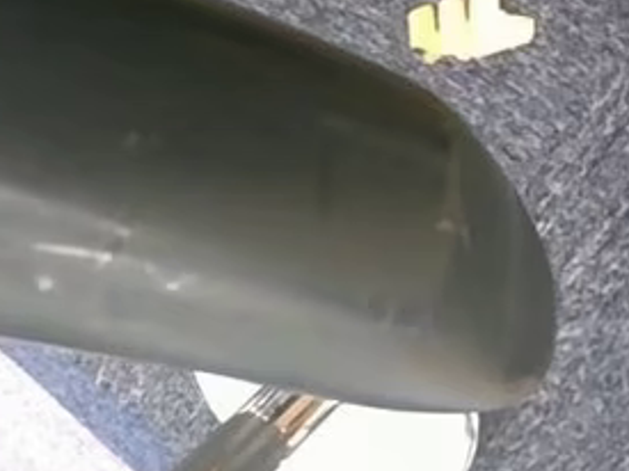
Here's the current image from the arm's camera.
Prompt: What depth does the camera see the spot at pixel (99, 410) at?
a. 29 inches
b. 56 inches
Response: b.

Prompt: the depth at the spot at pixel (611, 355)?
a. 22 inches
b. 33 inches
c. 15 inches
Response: b.

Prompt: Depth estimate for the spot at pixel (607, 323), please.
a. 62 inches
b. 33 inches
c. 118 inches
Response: b.

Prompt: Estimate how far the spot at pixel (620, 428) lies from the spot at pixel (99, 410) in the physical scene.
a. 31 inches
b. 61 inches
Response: a.

